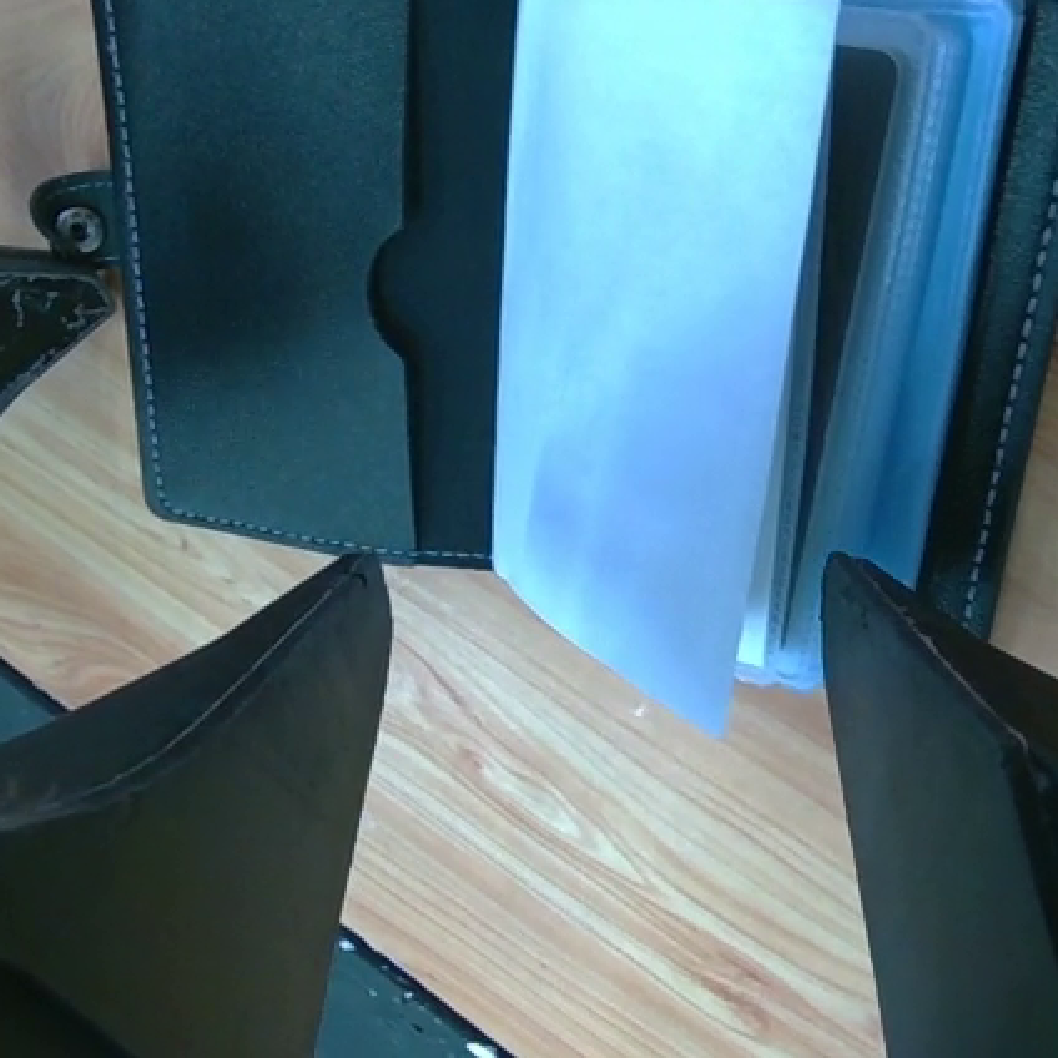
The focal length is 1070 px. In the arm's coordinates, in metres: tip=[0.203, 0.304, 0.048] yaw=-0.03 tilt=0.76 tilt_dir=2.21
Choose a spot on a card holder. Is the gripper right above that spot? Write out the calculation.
Card holder: pixel (300, 61)
Spot straight below the gripper: (616, 545)
Offset right in the image ≈ -0.055 m
Offset up in the image ≈ 0.070 m
Image right, in the arm's axes = (cos(yaw), sin(yaw)) = (cos(-0.03), sin(-0.03)) = (1.000, -0.030)
Image up, in the arm's axes = (-sin(yaw), cos(yaw)) = (0.030, 1.000)
Move = offset right · image right + offset up · image up = -0.055 · (1.000, -0.030) + 0.070 · (0.030, 1.000) = (-0.053, 0.072) m
Target = tip + move = (0.203, 0.304) + (-0.053, 0.072) = (0.150, 0.376) m
Distance to move = √((-0.053)² + 0.072²) = 0.089 m
Lined up (within 0.02 m)? 0.089 ≥ 0.02, so no
